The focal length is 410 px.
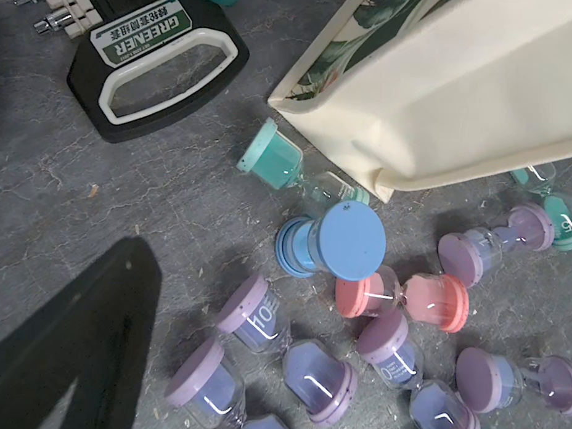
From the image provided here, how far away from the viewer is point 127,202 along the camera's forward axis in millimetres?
291

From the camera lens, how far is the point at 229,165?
0.31 meters

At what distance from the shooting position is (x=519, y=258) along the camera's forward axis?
1.298ft

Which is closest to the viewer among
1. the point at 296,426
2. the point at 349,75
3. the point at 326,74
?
the point at 349,75

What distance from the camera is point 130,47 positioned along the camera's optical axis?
0.26 m

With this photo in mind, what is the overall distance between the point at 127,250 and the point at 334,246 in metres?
0.18

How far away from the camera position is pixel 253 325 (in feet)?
0.91

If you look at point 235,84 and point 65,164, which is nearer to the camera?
point 65,164

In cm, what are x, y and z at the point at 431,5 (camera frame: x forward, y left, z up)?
(18.0, -6.8, 9.2)

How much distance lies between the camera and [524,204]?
36.9cm

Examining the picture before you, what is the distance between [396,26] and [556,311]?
329mm

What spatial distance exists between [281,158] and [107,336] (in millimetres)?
212

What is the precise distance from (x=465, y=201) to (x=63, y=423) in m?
0.36

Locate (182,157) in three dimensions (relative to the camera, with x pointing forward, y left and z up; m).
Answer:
(0.304, 0.075, 0.041)

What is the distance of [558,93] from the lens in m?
0.18

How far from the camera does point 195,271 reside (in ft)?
0.98

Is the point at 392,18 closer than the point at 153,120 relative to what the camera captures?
Yes
